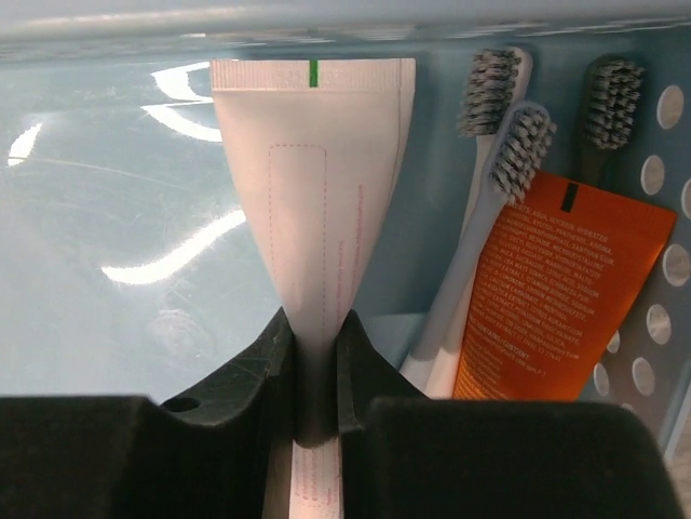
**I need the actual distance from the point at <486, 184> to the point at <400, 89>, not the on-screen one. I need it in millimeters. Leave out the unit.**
33

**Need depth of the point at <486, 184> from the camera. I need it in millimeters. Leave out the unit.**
120

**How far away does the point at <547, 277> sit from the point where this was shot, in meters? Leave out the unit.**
0.12

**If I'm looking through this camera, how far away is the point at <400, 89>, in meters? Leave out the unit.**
0.11

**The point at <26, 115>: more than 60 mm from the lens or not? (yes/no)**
yes

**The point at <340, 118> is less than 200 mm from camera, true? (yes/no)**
yes

